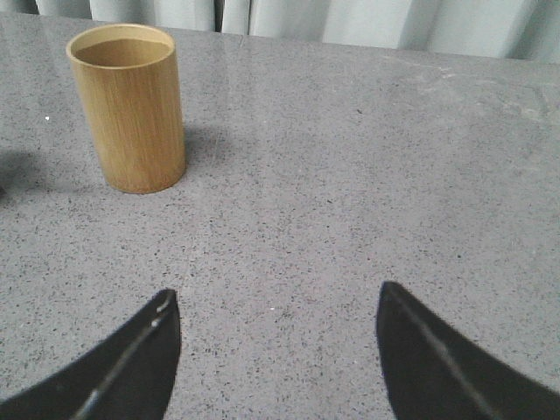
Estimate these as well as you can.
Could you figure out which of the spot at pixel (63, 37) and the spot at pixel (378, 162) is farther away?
the spot at pixel (63, 37)
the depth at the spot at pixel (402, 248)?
38.4 cm
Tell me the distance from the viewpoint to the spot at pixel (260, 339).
31.2 cm
